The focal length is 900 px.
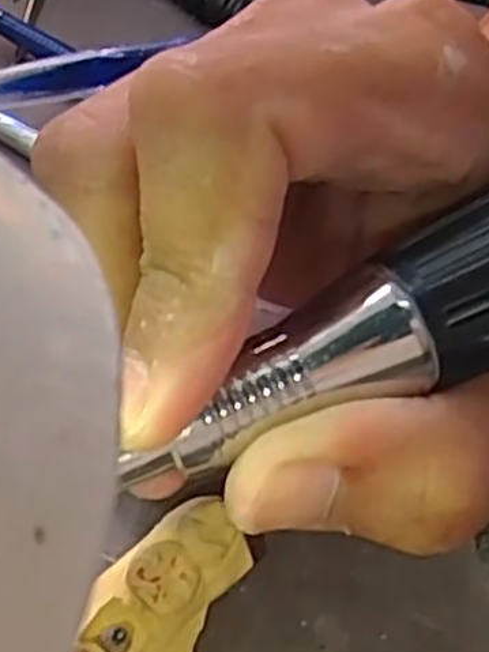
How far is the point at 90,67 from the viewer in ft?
0.783

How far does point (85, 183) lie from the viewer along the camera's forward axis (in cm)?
11.4

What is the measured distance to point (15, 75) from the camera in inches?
9.24

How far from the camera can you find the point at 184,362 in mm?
108
